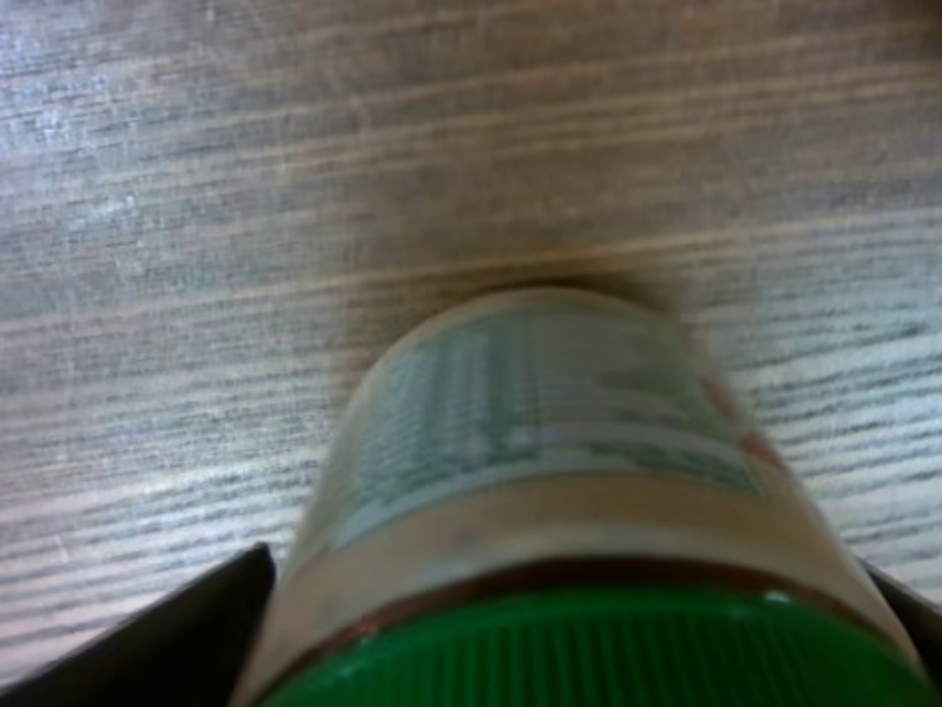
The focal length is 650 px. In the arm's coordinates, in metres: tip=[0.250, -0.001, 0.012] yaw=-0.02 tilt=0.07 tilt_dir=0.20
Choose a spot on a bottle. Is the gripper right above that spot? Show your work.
Bottle: pixel (567, 550)
Going straight down, the gripper lands at: (537, 481)
Error right in the image ≈ 0.000 m
Error up in the image ≈ 0.031 m (measured parallel to the ground, though from here the point appears below the landing spot)
Image right, in the arm's axes = (cos(yaw), sin(yaw)) = (cos(-0.02), sin(-0.02)) = (1.000, -0.020)
Image up, in the arm's axes = (-sin(yaw), cos(yaw)) = (0.020, 1.000)
Move = error right × image right + error up × image up = 0.000 × (1.000, -0.020) + 0.031 × (0.020, 1.000) = (0.001, 0.031) m
Target = tip + move = (0.250, -0.001) + (0.001, 0.031) = (0.251, 0.030) m
Length of the move = √(0.001² + 0.031²) = 0.031 m
Lined up (within 0.02 m)? 0.031 ≥ 0.02, so no
